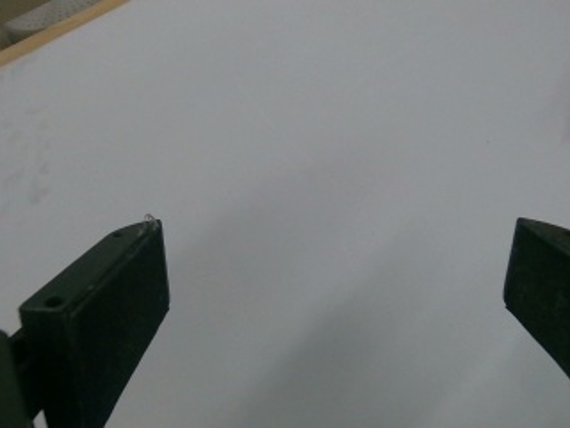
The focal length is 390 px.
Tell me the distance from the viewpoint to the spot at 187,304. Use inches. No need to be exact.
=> around 7 inches
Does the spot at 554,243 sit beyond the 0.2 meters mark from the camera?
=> no
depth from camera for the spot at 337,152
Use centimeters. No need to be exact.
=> around 20 centimeters
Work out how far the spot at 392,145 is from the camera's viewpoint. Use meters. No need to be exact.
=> around 0.20 meters
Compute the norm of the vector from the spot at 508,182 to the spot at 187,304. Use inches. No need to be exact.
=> around 6 inches
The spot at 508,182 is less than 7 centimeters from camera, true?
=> no
